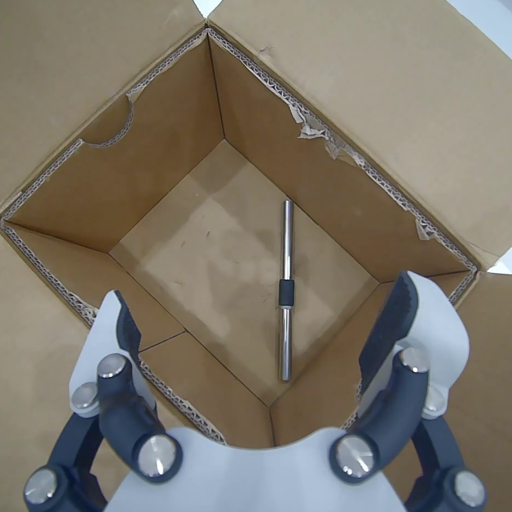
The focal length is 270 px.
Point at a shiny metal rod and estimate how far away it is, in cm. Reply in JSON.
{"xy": [287, 287], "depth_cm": 32.2}
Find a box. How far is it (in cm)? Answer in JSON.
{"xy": [133, 141], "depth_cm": 23.5}
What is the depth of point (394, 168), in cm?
19.4
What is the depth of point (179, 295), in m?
0.334
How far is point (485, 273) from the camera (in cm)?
19.5
